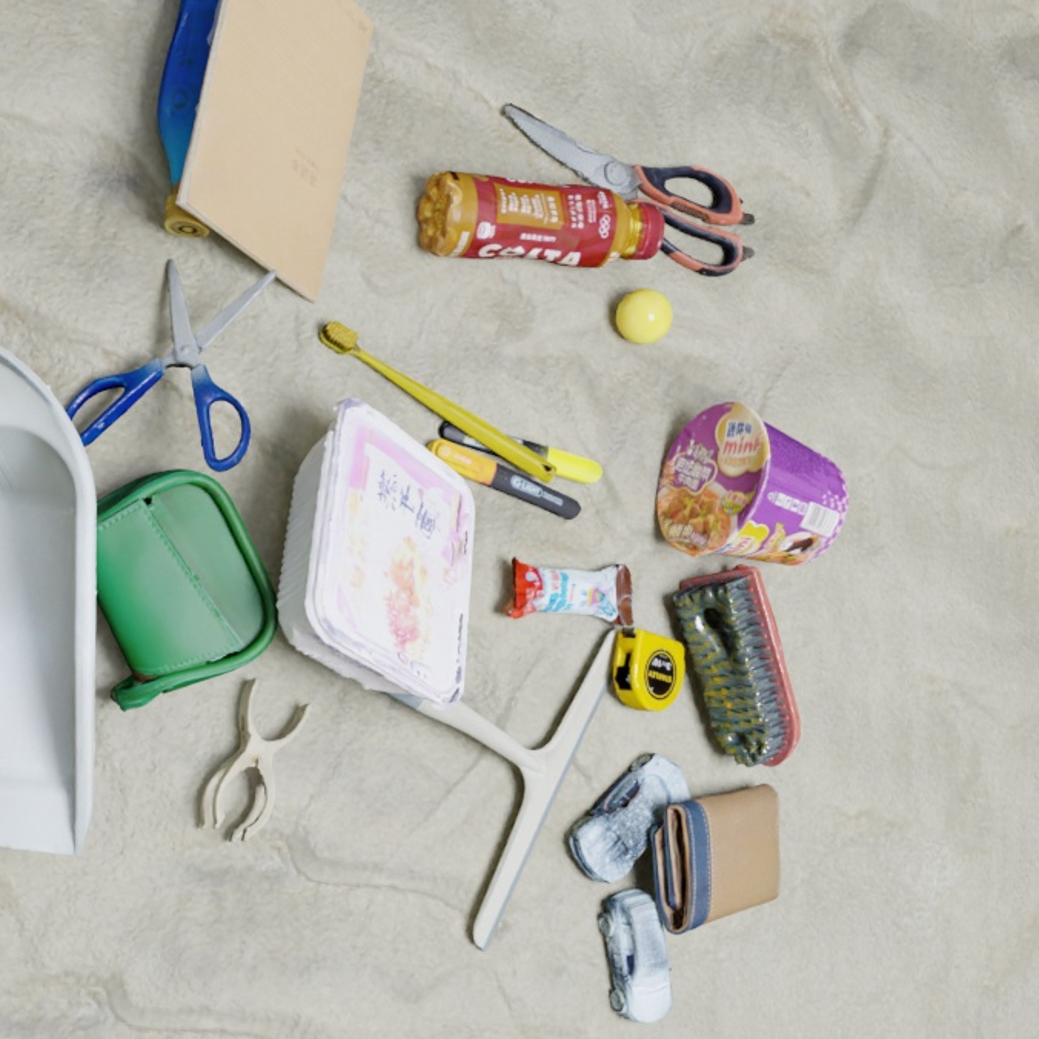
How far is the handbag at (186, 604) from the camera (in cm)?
86.7
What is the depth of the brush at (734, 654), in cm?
101.8
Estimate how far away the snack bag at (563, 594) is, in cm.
98.7
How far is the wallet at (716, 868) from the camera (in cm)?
98.9
